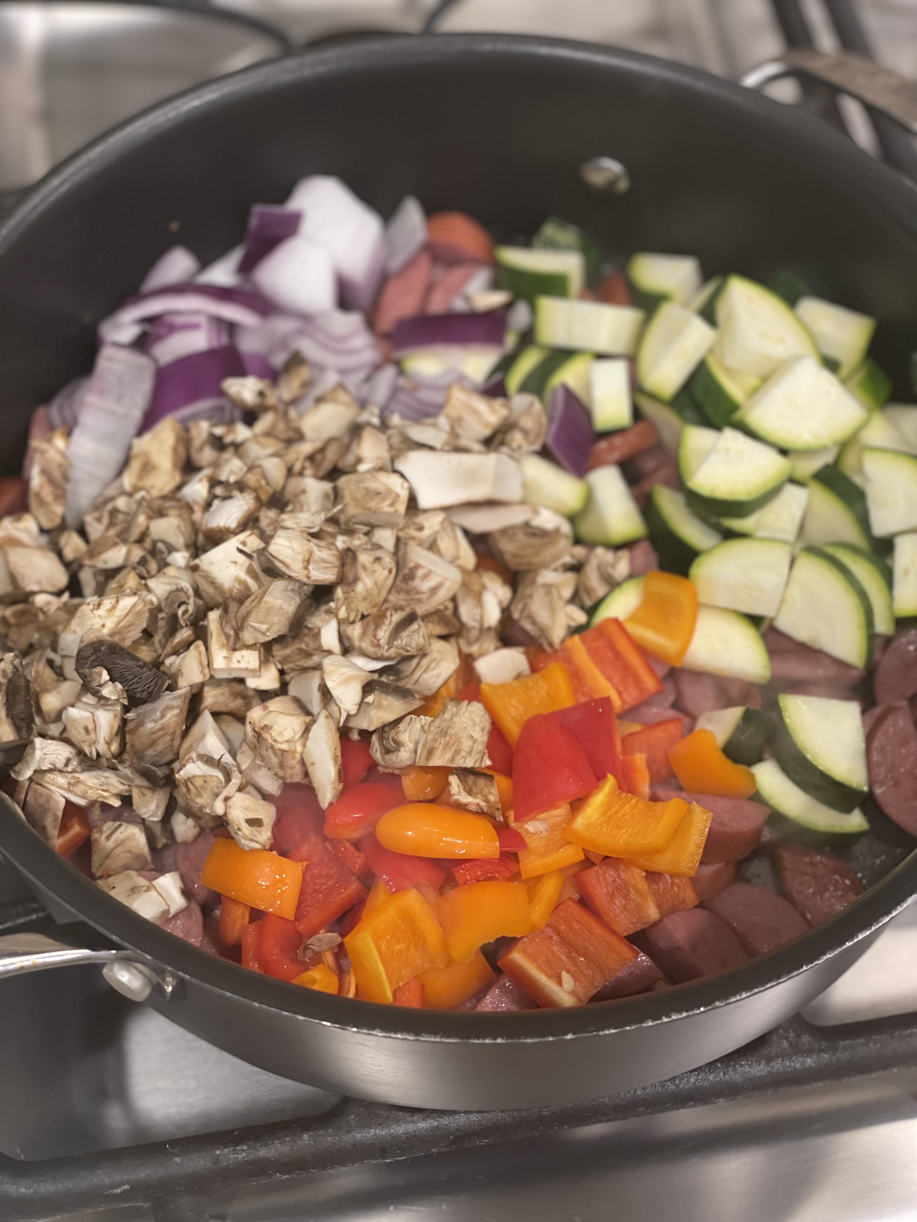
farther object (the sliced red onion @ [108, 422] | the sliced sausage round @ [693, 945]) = sliced red onion
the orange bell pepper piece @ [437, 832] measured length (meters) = 0.03
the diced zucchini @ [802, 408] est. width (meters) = 0.03
